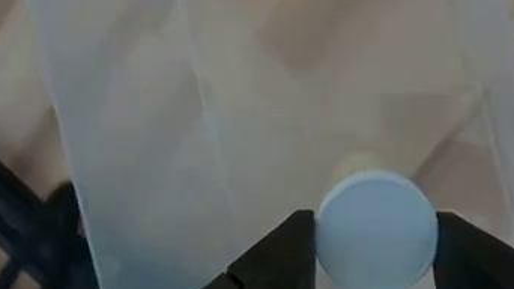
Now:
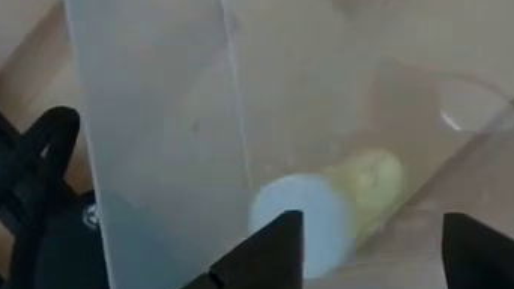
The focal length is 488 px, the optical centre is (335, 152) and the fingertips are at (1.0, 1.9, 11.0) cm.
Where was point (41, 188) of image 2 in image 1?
[59, 244]
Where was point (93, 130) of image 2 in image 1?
[84, 191]
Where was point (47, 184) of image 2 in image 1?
[63, 241]
